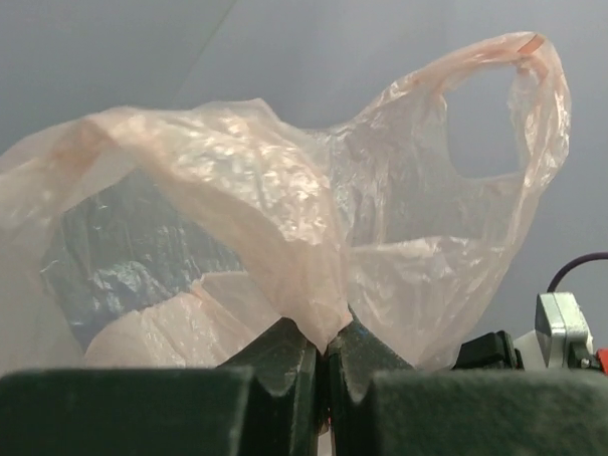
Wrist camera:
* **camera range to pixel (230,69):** 82 centimetres
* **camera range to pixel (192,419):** 3 centimetres
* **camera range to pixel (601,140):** 61 centimetres
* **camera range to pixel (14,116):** 65 centimetres
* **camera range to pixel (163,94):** 86 centimetres
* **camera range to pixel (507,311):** 72 centimetres
